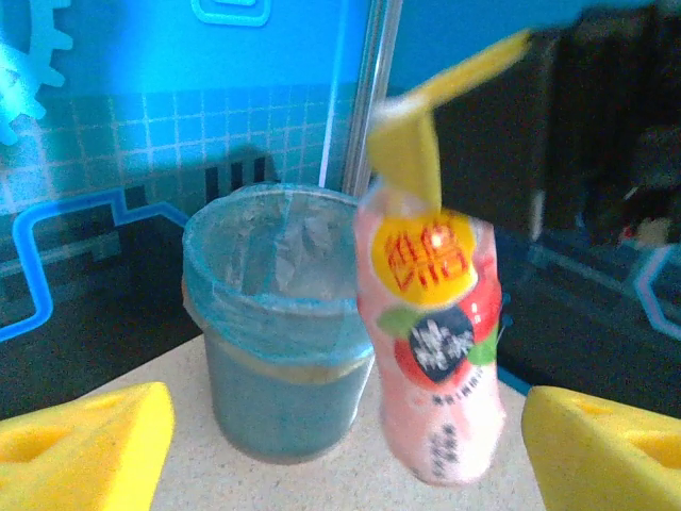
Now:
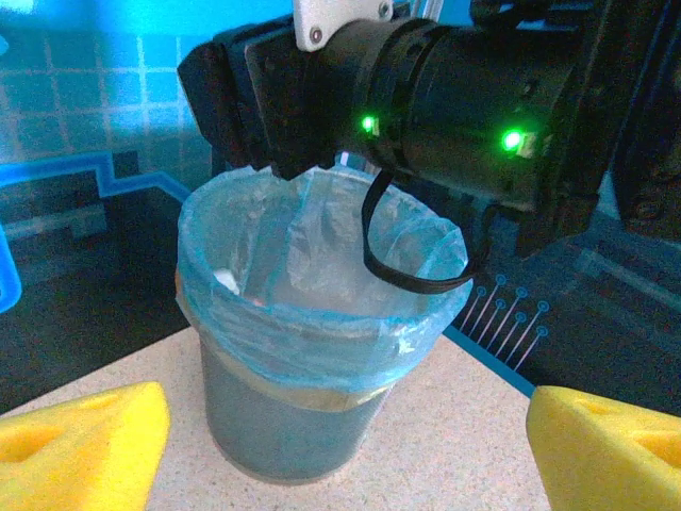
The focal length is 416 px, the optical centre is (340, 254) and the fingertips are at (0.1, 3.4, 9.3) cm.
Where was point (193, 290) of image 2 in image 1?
[197, 290]
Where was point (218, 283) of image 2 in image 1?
[218, 282]
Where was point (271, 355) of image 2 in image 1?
[263, 337]
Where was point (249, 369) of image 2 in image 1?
[246, 352]
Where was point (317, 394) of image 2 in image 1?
[303, 369]
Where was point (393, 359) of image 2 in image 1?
[361, 333]
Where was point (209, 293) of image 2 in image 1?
[210, 290]
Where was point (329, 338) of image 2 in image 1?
[307, 317]
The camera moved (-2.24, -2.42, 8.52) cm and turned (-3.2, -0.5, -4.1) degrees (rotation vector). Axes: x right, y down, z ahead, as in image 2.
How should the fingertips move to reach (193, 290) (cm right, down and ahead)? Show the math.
Same point in image 1: (197, 290)
Lens distortion: small
With the camera's turn undone = (197, 290) rotated by (3.2, 0.5, 4.1) degrees = (200, 257)
Shift in y = 257 - 290 = -33 px
Pixels from centre = 257 - 254 = 3 px
Depth = (focal length * move down - pixels from centre * move ahead) / shift = (416 * (-2.42) - 3 * 8.52) / (-33) = (-1006.72 - 25.56) / (-33) = -1032.28 / (-33) = 31.3 cm
Right of the camera = (x - centre x) * depth / focal length = (193 - 340) * 31.3 / 416 = -11.1 cm
Down from the camera = (y - centre y) * depth / focal length = (290 - 254) * 31.3 / 416 = 2.7 cm
Offset = (right, down, depth) - fingertips = (-11.1, 2.7, 31.3) - (0.1, 3.4, 9.3) = (-11.2, -0.7, 22.0) cm
Between the fingers? no
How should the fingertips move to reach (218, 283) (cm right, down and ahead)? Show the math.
Same point in image 1: (218, 282)
Lens distortion: small
With the camera's turn undone = (218, 282) rotated by (3.2, 0.5, 4.1) degrees = (221, 250)
Shift in y = 250 - 283 = -33 px
Pixels from centre = 250 - 254 = -4 px
Depth = (focal length * move down - pixels from centre * move ahead) / shift = (416 * (-2.42) - (-4) * 8.52) / (-33) = (-1006.72 - (-34.08)) / (-33) = -972.64 / (-33) = 29.5 cm
Right of the camera = (x - centre x) * depth / focal length = (218 - 340) * 29.5 / 416 = -8.7 cm
Down from the camera = (y - centre y) * depth / focal length = (283 - 254) * 29.5 / 416 = 2.1 cm
Offset = (right, down, depth) - fingertips = (-8.7, 2.1, 29.5) - (0.1, 3.4, 9.3) = (-8.8, -1.3, 20.2) cm
Between the fingers? no
